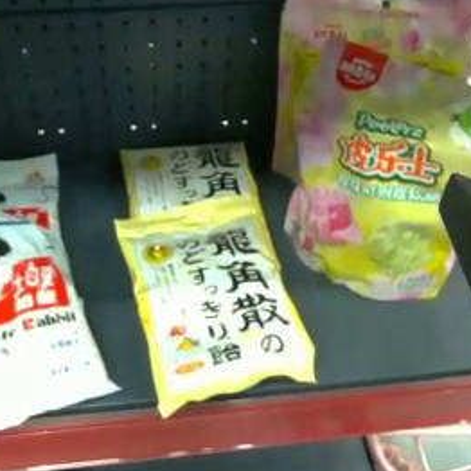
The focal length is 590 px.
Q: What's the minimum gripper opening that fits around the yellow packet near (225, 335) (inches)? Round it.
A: 5in
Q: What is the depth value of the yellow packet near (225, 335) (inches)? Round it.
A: 18in
